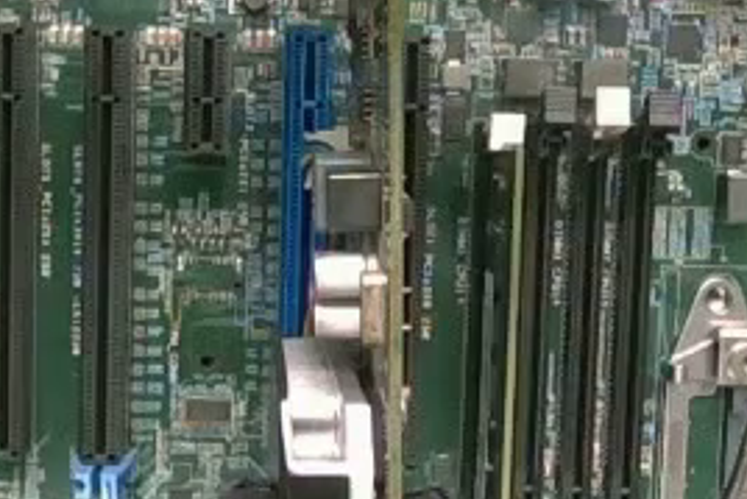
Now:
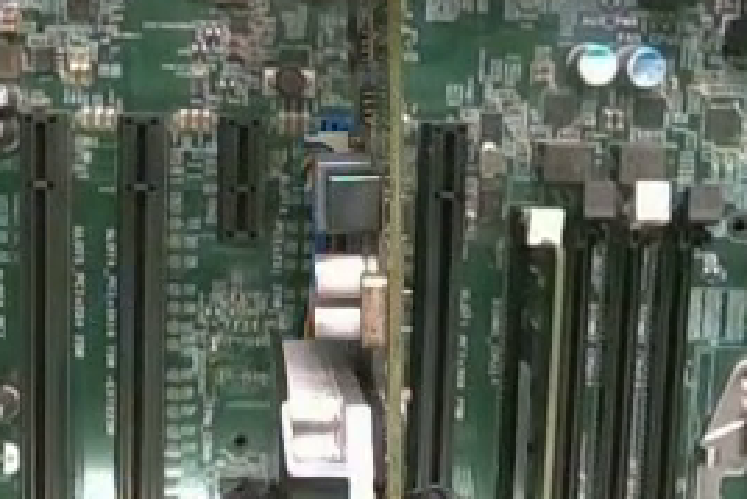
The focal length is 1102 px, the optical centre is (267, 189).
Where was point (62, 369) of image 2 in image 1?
[28, 287]
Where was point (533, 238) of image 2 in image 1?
[495, 143]
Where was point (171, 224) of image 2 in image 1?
[138, 141]
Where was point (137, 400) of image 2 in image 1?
[103, 317]
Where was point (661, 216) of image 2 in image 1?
[622, 122]
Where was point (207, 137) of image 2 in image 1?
[174, 55]
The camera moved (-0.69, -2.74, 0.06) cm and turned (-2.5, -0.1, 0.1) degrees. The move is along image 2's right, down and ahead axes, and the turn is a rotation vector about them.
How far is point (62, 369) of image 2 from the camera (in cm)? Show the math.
Same point in image 1: (28, 287)
Lens distortion: small
Corrected for the turn = (28, 287) rotated by (2.5, 0.1, -0.1) degrees = (31, 239)
Disparity in y = 239 − 369 = -130 px
Pixels from centre = 239 − 189 = 50 px
Depth = (focal length × move down − pixels from centre × move ahead) ÷ disparity = (1102 × (-2.74) − 50 × 0.06) ÷ (-130) = (-3019.48 − 3) ÷ (-130) = -3022.48 ÷ (-130) = 23.2 cm
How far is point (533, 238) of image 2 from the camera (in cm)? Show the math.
Same point in image 1: (495, 143)
Lens distortion: small
Corrected for the turn = (495, 143) rotated by (2.5, 0.1, -0.1) degrees = (498, 94)
Disparity in y = 94 − 238 = -144 px
Pixels from centre = 94 − 189 = -95 px
Depth = (focal length × move down − pixels from centre × move ahead) ÷ disparity = (1102 × (-2.74) − (-95) × 0.06) ÷ (-144) = (-3019.48 − (-5.7)) ÷ (-144) = -3013.78 ÷ (-144) = 20.9 cm
